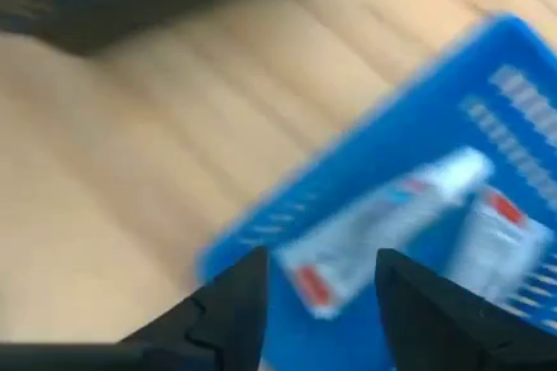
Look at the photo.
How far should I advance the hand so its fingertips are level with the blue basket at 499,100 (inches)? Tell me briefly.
The axial distance from the jaws to the blue basket at 499,100 is 3.4in.
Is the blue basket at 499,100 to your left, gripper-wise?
nope
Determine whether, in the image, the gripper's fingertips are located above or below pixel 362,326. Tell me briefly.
The gripper's fingertips appear above pixel 362,326 in the image.
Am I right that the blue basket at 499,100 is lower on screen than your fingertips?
Nope.
